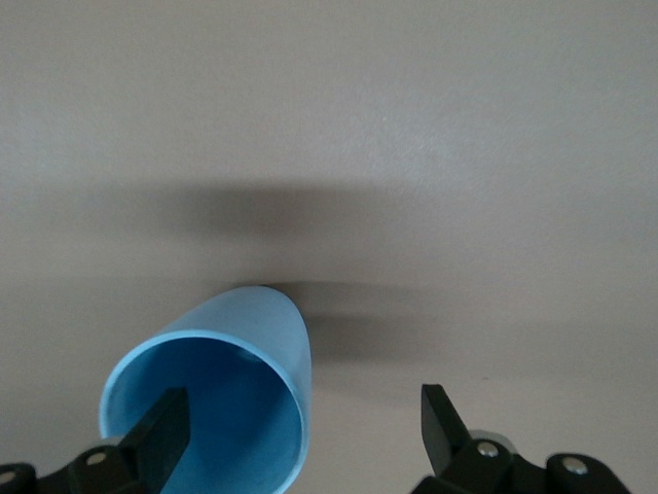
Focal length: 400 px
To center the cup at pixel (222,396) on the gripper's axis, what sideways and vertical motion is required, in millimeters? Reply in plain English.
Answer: Aligning the claw with the cup at pixel (222,396) in the gripper frame takes 48 mm left and 26 mm down.
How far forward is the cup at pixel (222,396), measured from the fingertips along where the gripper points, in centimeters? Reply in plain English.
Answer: Along where the gripper points, the separation between its tips and the cup at pixel (222,396) is 4.9 cm.
